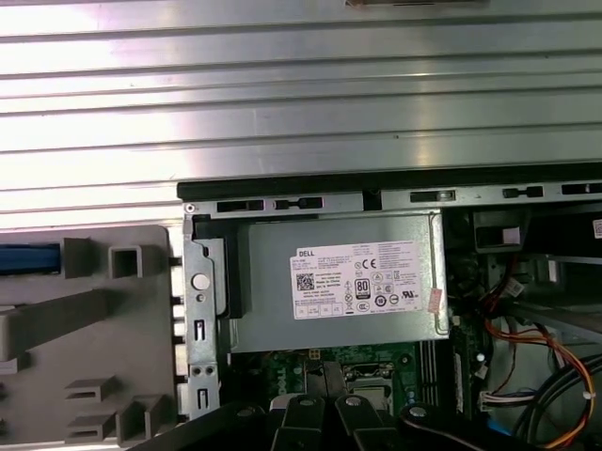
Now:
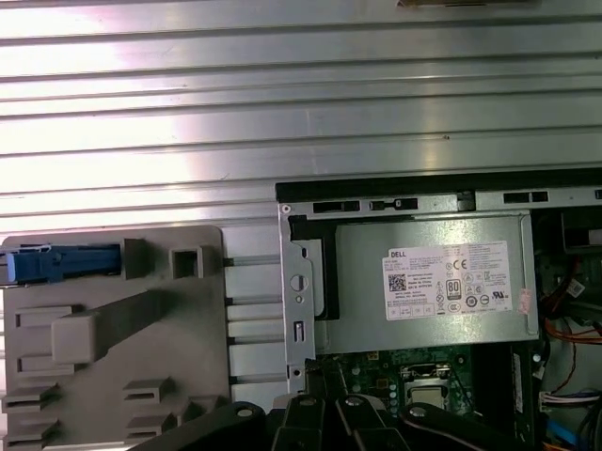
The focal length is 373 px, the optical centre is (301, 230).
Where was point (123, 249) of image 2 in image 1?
[63, 248]
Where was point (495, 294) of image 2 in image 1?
[404, 294]
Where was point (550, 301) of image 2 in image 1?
[489, 300]
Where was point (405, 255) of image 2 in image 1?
[314, 254]
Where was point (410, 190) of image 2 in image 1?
[315, 189]
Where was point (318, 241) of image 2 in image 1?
[220, 241]
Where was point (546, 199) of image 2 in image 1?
[453, 198]
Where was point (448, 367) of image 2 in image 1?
[391, 367]
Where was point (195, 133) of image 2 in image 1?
[143, 133]
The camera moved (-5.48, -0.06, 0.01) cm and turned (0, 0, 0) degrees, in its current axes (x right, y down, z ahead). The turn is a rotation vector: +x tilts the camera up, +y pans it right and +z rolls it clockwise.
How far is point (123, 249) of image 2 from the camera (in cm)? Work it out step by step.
Same point in image 1: (63, 248)
Lens distortion: small
Without the rotation = (63, 248) rotated by (0, 0, 0) degrees = (63, 248)
Shift in x = 63 - 123 = -60 px
Pixels from centre = 63 - 301 = -238 px
Depth = (focal length × move right - pixels from centre × move ahead) / shift = (373 × (-5.48) - (-238) × 0.01) / (-60) = (-2044.04 - (-2.38)) / (-60) = -2041.66 / (-60) = 34.0 cm
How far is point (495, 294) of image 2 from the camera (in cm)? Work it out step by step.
Same point in image 1: (404, 294)
Lens distortion: small
Without the rotation = (404, 294) rotated by (0, 0, 0) degrees = (404, 294)
Shift in x = 404 - 495 = -91 px
Pixels from centre = 404 - 301 = 103 px
Depth = (focal length × move right - pixels from centre × move ahead) / shift = (373 × (-5.48) - 103 × 0.01) / (-91) = (-2044.04 - 1.03) / (-91) = -2045.07 / (-91) = 22.5 cm
